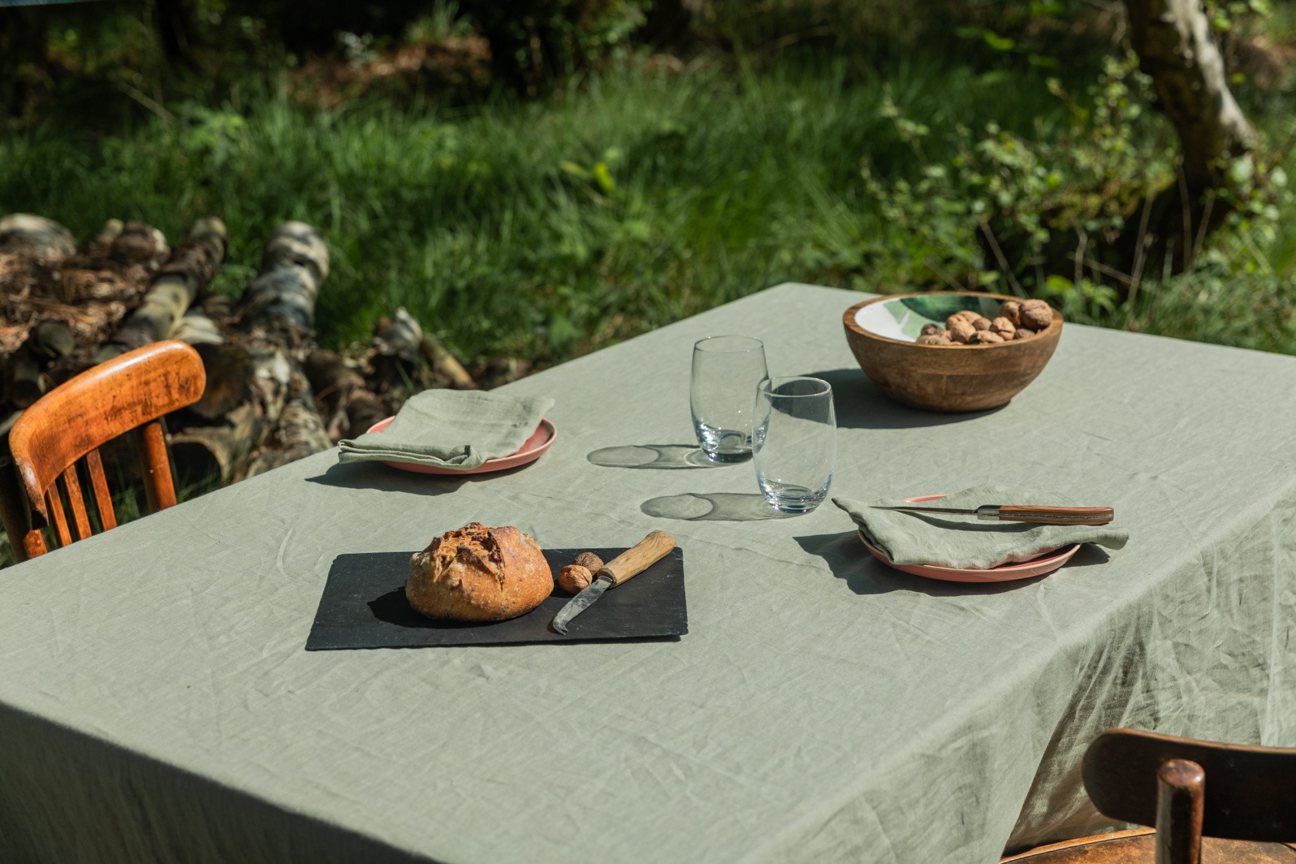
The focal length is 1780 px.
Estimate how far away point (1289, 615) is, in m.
1.79
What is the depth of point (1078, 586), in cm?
157.2
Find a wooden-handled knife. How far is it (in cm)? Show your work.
Position in the image: (1016, 512)
Endpoints: (873, 507), (1115, 517)
Apparent size = sqrt((1115 - 873)**2 + (517 - 507)**2) = 242 px
Physical size ~ 22.1 cm
Distance = focal length * physical size / apparent size = 1780 * 22.1 / 242 = 162.6 cm
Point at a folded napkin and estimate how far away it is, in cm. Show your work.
Position in the image: (972, 530)
Endpoints: (832, 502), (1128, 533)
Apparent size = sqrt((1128 - 832)**2 + (533 - 502)**2) = 298 px
Physical size ~ 26.9 cm
Distance = focal length * physical size / apparent size = 1780 * 26.9 / 298 = 160.7 cm
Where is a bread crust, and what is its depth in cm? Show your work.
Position in the image: (478, 575)
Endpoints: (406, 582), (548, 569)
Apparent size = sqrt((548 - 406)**2 + (582 - 569)**2) = 143 px
Physical size ~ 12.3 cm
Distance = focal length * physical size / apparent size = 1780 * 12.3 / 143 = 153.1 cm
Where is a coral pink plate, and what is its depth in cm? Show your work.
Position in the image: (979, 575)
Endpoints: (859, 539), (1070, 560)
Apparent size = sqrt((1070 - 859)**2 + (560 - 539)**2) = 212 px
Physical size ~ 18.6 cm
Distance = focal length * physical size / apparent size = 1780 * 18.6 / 212 = 156.2 cm
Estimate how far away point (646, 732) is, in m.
1.38
